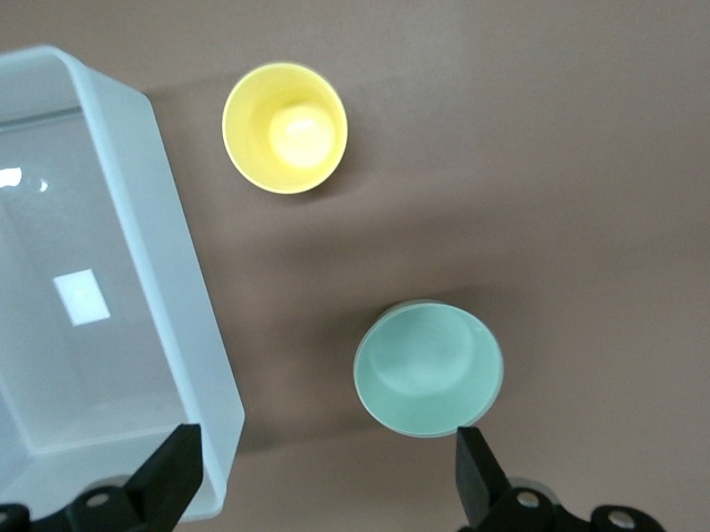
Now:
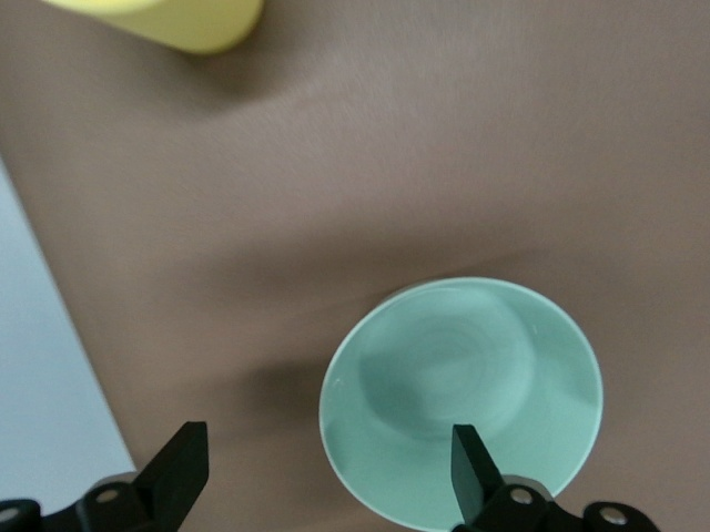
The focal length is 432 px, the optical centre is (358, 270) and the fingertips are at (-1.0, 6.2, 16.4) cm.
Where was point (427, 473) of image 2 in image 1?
[409, 406]
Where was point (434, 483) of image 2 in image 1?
[412, 412]
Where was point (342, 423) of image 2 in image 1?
[364, 376]
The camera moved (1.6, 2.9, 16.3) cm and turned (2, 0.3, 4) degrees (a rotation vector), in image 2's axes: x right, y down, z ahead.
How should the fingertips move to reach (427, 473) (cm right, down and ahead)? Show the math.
Same point in image 1: (409, 406)
Lens distortion: small
With the camera's turn undone = (409, 406) rotated by (-2, -0.3, -4) degrees = (417, 419)
Shift in y = 419 - 473 = -54 px
Pixels from centre = 419 - 270 = 149 px
Depth = (focal length * move down - pixels from centre * move ahead) / shift = (432 * 2.9 - 149 * 16.3) / (-54) = (1252.8 - 2428.7) / (-54) = -1175.9 / (-54) = 21.8 cm
Right of the camera = (x - centre x) * depth / focal length = (427 - 358) * 21.8 / 432 = 3.5 cm
Down from the camera = (y - centre y) * depth / focal length = (473 - 270) * 21.8 / 432 = 10.2 cm
Offset = (right, down, depth) - fingertips = (3.5, 10.2, 21.8) - (-1.0, 6.2, 16.4) = (4.5, 4.0, 5.4) cm
Would closing now pinch that exact spot? no
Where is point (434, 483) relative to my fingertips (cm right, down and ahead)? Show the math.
Same point in image 1: (412, 412)
Lens distortion: small
With the camera's turn undone = (412, 412) rotated by (-2, -0.3, -4) degrees = (421, 425)
Shift in y = 425 - 483 = -58 px
Pixels from centre = 425 - 270 = 155 px
Depth = (focal length * move down - pixels from centre * move ahead) / shift = (432 * 2.9 - 155 * 16.3) / (-58) = (1252.8 - 2526.5) / (-58) = -1273.7 / (-58) = 22.0 cm
Right of the camera = (x - centre x) * depth / focal length = (434 - 358) * 22.0 / 432 = 3.9 cm
Down from the camera = (y - centre y) * depth / focal length = (483 - 270) * 22.0 / 432 = 10.8 cm
Offset = (right, down, depth) - fingertips = (3.9, 10.8, 22.0) - (-1.0, 6.2, 16.4) = (4.9, 4.6, 5.6) cm
Would closing now pinch that exact spot? no
